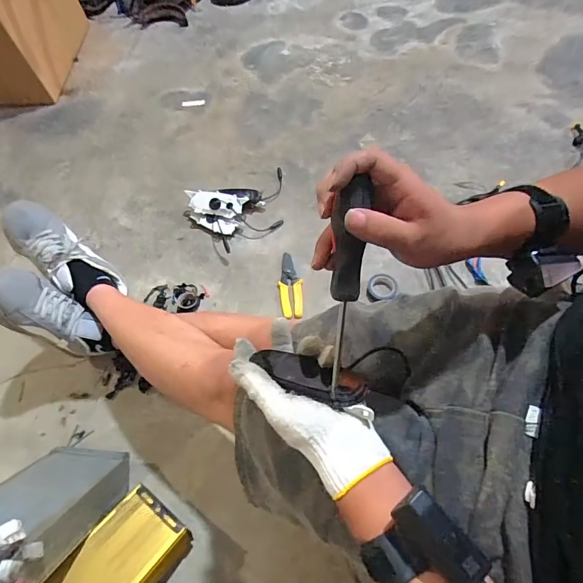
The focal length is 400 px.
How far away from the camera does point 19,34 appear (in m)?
1.09

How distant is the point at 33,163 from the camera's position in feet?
3.40

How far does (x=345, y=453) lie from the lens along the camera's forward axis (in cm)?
35.7

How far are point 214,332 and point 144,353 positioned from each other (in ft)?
0.38

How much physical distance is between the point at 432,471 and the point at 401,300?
8.25 inches

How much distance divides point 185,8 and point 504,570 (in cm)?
171.7

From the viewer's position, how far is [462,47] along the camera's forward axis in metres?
1.27

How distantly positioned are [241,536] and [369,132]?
995 millimetres

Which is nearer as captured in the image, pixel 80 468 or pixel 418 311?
pixel 418 311

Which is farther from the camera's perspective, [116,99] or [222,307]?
[116,99]

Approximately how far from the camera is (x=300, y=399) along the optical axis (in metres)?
0.38

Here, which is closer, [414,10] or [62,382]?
[62,382]

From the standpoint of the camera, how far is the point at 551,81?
1.20m

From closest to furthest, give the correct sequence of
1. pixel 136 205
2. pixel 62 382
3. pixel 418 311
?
1. pixel 418 311
2. pixel 62 382
3. pixel 136 205

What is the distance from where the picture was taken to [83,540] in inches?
23.07

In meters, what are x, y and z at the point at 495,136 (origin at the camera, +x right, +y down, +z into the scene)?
(0.549, -0.417, 1.079)

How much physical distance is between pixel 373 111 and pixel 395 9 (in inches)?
20.01

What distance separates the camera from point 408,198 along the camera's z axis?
0.31m

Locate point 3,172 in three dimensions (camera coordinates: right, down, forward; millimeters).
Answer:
(-737, -304, 1026)

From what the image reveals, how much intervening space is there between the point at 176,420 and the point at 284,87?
0.96 m

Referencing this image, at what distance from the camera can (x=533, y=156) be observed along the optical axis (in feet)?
3.39

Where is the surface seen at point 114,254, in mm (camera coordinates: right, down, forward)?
(-408, -85, 923)

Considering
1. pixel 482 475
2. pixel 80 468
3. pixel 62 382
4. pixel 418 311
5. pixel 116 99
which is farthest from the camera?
pixel 116 99
